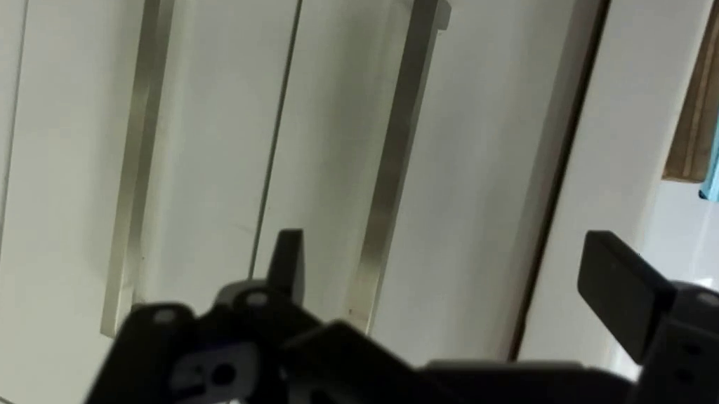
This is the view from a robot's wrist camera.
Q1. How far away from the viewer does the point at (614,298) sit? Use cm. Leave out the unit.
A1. 14.2

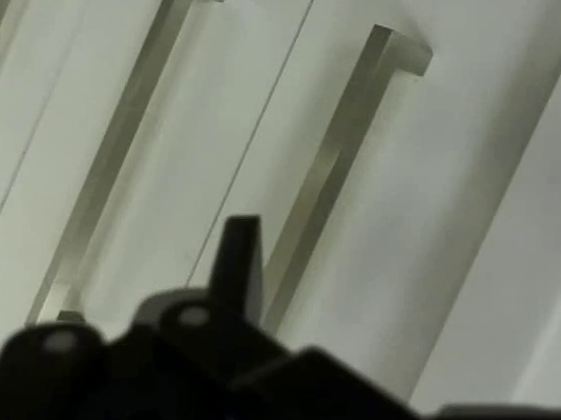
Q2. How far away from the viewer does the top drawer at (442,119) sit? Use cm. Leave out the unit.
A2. 33.5

